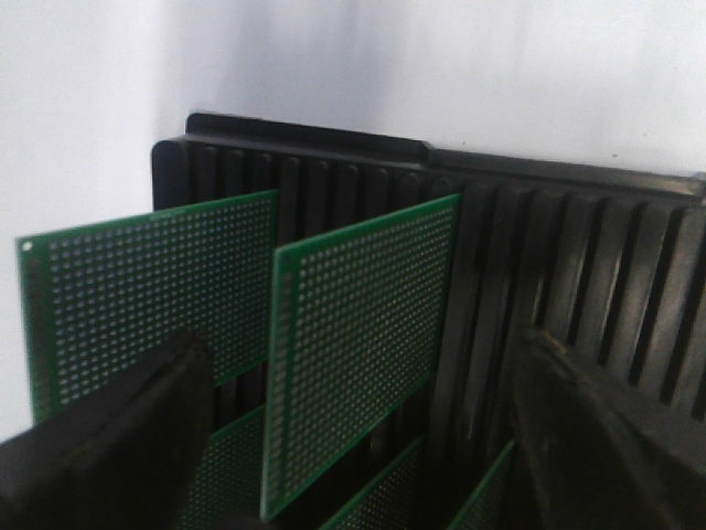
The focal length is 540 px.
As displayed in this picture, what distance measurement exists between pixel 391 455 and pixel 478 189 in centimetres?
9.2

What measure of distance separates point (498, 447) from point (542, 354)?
83 mm

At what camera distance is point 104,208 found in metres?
0.228

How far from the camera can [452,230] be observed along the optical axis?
159 mm

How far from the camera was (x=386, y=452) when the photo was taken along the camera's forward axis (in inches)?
7.07

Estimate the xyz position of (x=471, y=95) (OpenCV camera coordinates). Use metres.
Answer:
(0.040, -0.049, 0.184)

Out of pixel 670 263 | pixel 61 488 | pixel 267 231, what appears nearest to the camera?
pixel 61 488

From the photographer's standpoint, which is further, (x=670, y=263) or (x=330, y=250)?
(x=670, y=263)

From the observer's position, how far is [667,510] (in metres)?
0.066

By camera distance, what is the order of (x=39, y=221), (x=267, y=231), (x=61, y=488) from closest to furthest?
(x=61, y=488)
(x=267, y=231)
(x=39, y=221)

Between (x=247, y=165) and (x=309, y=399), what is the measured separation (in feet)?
0.277

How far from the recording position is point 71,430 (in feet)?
0.239

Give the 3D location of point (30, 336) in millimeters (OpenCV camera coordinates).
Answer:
(-69, 20, 116)

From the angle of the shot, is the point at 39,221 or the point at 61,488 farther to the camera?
the point at 39,221

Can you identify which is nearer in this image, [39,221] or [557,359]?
[557,359]

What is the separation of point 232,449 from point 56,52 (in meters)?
0.172

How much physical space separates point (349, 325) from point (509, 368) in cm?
6.6

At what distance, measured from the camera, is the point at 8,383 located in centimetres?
25.6

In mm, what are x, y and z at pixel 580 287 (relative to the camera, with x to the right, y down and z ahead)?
(64, 13, 154)

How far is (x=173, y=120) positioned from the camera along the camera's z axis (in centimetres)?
21.4

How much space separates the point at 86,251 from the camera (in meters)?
0.121

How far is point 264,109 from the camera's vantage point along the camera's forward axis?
0.668 ft

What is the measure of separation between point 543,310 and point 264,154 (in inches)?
3.79
